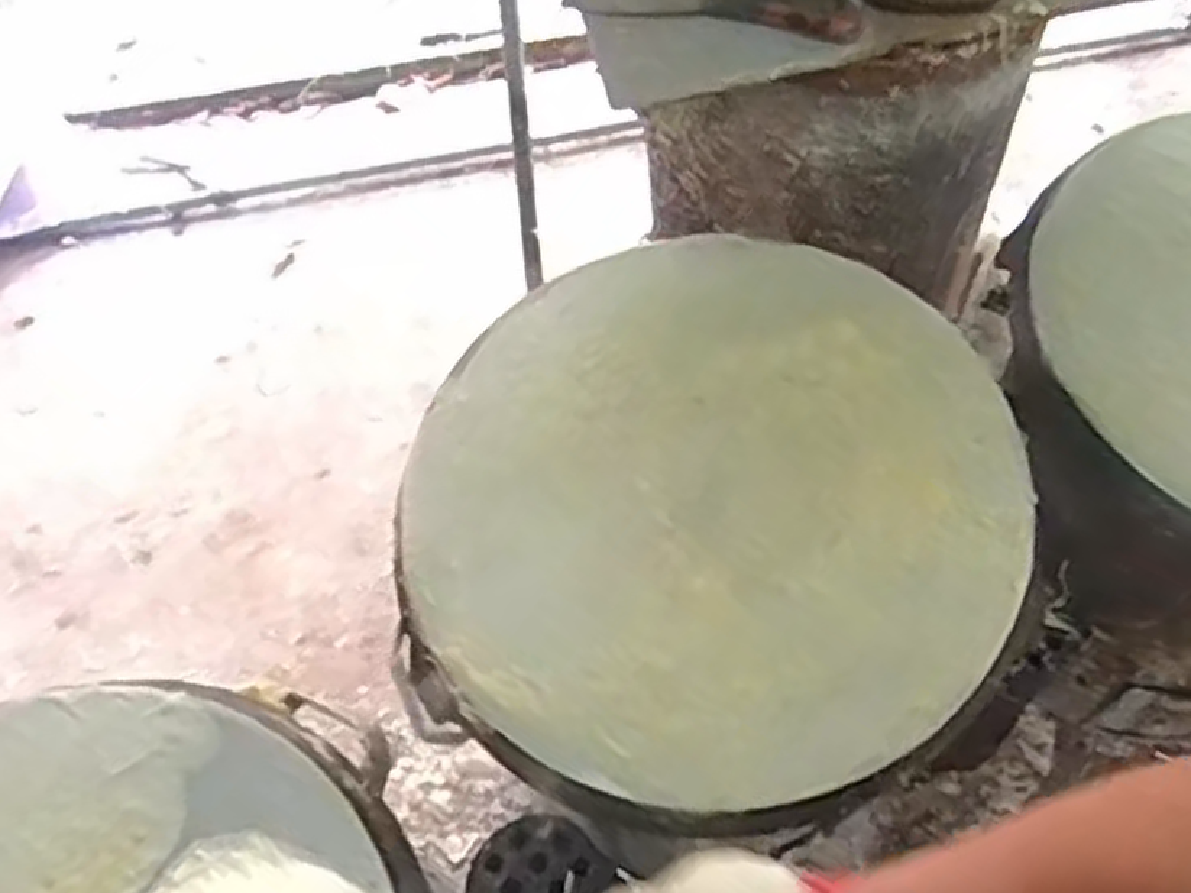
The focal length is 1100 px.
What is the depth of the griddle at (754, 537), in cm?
70.0
